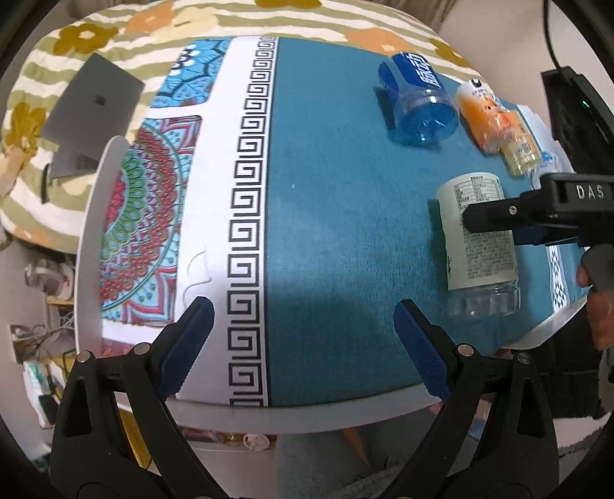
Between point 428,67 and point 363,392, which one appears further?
point 428,67

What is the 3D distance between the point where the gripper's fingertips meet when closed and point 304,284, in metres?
0.028

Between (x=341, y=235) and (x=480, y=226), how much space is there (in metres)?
0.100

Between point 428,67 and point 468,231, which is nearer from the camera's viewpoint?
point 468,231

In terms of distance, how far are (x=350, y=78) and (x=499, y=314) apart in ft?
0.990

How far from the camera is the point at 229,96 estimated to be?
0.193m

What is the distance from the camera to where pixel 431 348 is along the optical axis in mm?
70

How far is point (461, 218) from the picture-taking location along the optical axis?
0.145 m

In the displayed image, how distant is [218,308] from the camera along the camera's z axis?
145 millimetres

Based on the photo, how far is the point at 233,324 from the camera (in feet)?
0.472

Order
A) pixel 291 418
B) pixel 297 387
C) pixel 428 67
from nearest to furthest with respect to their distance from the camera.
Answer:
pixel 291 418 → pixel 297 387 → pixel 428 67

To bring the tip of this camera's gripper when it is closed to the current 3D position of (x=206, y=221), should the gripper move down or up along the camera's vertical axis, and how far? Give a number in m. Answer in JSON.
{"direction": "up", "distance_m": 0.045}

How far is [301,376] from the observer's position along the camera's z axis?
0.138 m

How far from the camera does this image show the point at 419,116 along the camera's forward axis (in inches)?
6.59

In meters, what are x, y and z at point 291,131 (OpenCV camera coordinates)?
(-0.011, -0.090, 0.190)

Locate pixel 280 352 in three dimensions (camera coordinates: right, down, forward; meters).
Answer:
(-0.016, 0.076, 0.142)

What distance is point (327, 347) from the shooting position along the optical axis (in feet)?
0.482

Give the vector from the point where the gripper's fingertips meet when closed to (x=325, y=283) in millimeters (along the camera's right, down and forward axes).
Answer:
(15, -2, 29)

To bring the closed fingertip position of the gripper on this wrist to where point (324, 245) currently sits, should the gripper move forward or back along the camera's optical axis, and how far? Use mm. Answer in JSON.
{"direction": "forward", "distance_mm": 37}

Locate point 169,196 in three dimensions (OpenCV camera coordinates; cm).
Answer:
(-10.4, -3.1, 16.1)

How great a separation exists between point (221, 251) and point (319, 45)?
0.956 ft

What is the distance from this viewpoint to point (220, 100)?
0.625 ft

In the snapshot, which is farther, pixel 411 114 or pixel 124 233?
pixel 411 114

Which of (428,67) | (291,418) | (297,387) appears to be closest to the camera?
(291,418)

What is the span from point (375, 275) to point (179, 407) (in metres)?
0.168

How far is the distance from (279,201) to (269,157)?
39 mm
